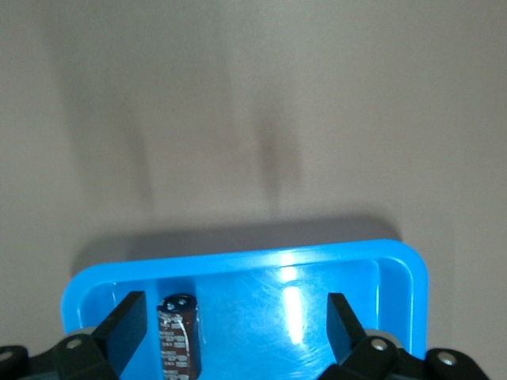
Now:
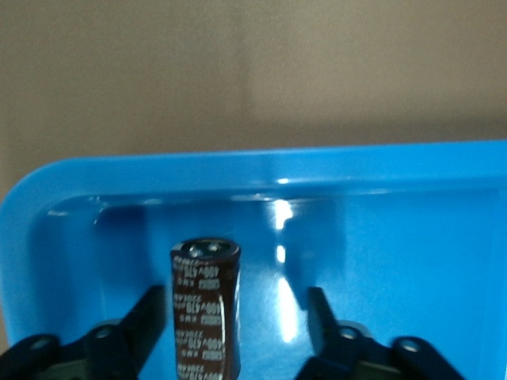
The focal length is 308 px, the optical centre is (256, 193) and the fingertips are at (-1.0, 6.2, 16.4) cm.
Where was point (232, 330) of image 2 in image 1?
[194, 349]
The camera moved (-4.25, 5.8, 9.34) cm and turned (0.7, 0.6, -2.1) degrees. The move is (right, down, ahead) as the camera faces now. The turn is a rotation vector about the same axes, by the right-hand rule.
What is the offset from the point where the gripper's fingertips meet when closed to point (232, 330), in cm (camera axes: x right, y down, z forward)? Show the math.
Same point in image 1: (194, 349)
Lens distortion: small
Without the rotation = (194, 349) rotated by (-0.7, -0.6, 2.1) degrees = (184, 352)
Shift in x = 184 - 232 = -48 px
Pixels from centre = 184 - 256 = -72 px
Depth = (focal length * move right - pixels from centre * move ahead) / shift = (308 * (-4.25) - (-72) * 9.34) / (-48) = (-1309 - (-672.48)) / (-48) = -636.52 / (-48) = 13.3 cm
Right of the camera = (x - centre x) * depth / focal length = (232 - 256) * 13.3 / 308 = -1.0 cm
Down from the camera = (y - centre y) * depth / focal length = (330 - 193) * 13.3 / 308 = 5.9 cm
Offset = (right, down, depth) - fingertips = (-1.0, 5.9, 13.3) - (-1.0, 6.2, 16.4) = (0.0, -0.3, -3.1) cm
Between the fingers? maybe
